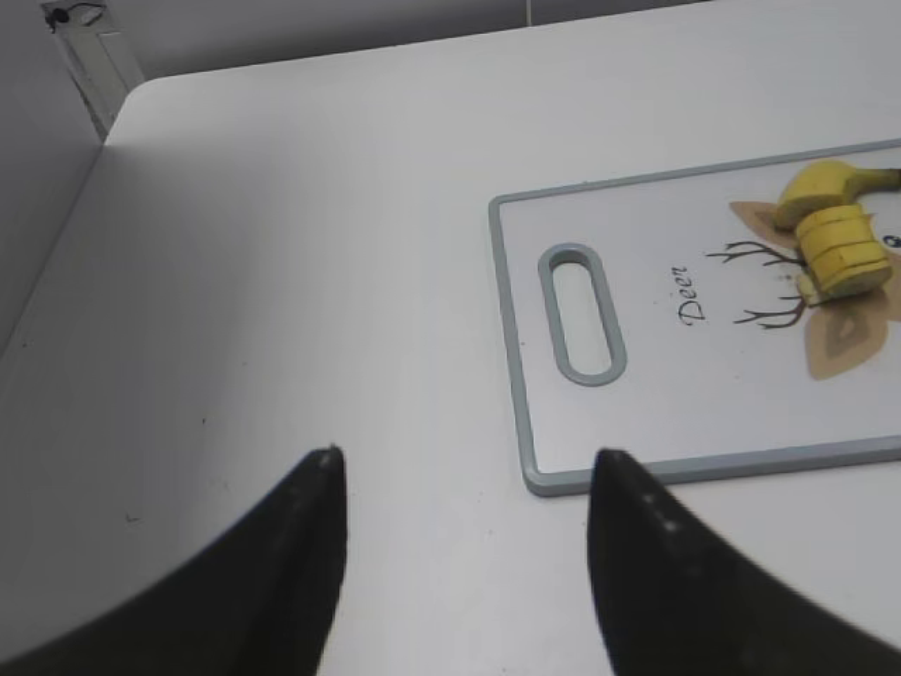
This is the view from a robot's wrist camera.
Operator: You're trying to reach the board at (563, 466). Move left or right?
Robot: Measured against the claw, the board at (563, 466) lies right.
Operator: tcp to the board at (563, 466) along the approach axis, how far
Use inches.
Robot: Along the gripper's pointing direction, the board at (563, 466) lies ahead of the fingertips by 8.0 inches.
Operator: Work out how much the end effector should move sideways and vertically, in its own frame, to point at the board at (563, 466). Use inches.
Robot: Aligning the claw with the board at (563, 466) in the end effector's frame takes 2.1 inches right and 4.9 inches down.
